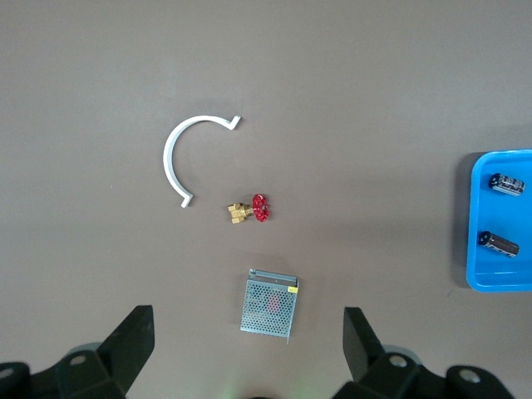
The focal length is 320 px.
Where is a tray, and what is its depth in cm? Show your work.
Pixel: (491, 274)
Endpoints: (498, 151), (498, 292)
Size in pixels = 292 − 151 = 141 px
Physical size ≈ 26.4 cm
Distance from the camera = focal length × physical size ÷ size in pixels = 320 × 26.4 ÷ 141 = 59.9 cm
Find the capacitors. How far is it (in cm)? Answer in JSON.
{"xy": [506, 184], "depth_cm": 56.5}
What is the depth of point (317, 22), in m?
0.559
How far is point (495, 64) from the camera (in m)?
0.556
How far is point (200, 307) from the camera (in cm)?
67.4
